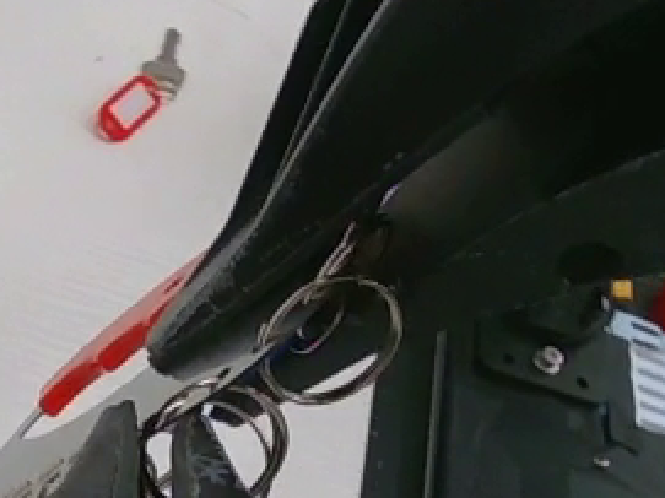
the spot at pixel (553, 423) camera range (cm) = 48.4
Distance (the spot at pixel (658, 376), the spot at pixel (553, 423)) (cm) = 8.0
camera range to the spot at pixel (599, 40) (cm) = 13.9
